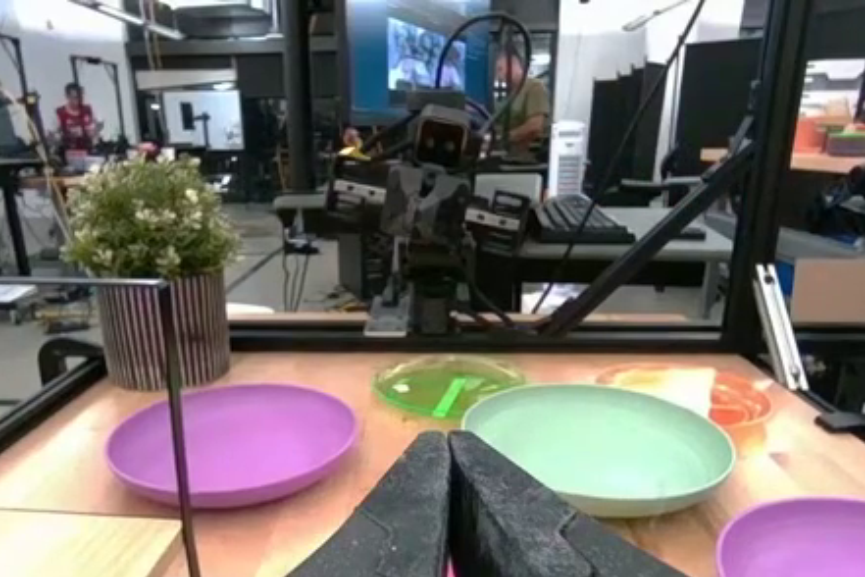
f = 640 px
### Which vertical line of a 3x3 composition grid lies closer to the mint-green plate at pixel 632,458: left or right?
right

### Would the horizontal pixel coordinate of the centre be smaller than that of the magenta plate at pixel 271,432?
no

